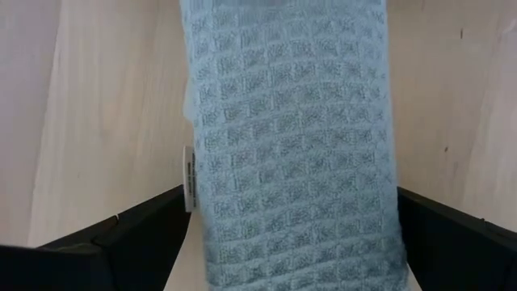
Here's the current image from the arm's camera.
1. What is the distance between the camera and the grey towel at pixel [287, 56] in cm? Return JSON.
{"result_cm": 8.0}
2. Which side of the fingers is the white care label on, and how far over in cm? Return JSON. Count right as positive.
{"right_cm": -3.7}
